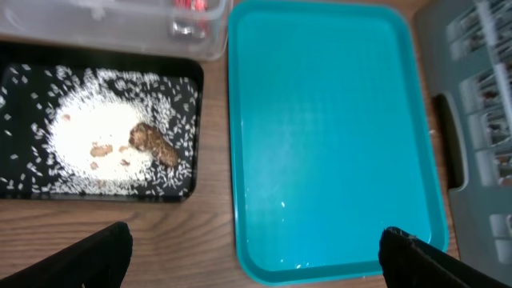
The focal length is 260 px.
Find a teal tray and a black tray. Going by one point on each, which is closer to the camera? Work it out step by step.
Teal tray: pixel (333, 164), depth ≈ 37.6 cm
Black tray: pixel (42, 57), depth ≈ 33.2 cm
Compare the depths: 33.2 < 37.6
Closer to the camera: black tray
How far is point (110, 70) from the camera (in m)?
0.35
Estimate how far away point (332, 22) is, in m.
0.43
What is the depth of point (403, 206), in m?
0.38
